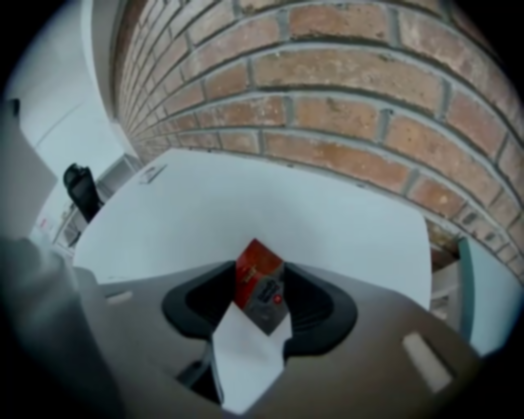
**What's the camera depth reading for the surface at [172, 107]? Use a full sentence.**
The range from the camera to the surface at [172, 107] is 237 mm.

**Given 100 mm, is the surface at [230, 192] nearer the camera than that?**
no

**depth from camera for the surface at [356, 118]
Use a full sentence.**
Looking through the camera, the surface at [356, 118] is about 96 mm away.

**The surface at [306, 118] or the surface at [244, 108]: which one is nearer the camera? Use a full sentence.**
Depth-wise, of the surface at [306, 118] and the surface at [244, 108], the nearer is the surface at [306, 118].

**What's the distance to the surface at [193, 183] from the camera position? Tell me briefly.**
The surface at [193, 183] is at a depth of 213 mm.

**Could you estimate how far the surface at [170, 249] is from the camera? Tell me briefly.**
The depth at the surface at [170, 249] is 131 mm.

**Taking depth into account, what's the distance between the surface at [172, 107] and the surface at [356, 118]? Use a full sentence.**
The actual distance between the surface at [172, 107] and the surface at [356, 118] is close to 414 mm.

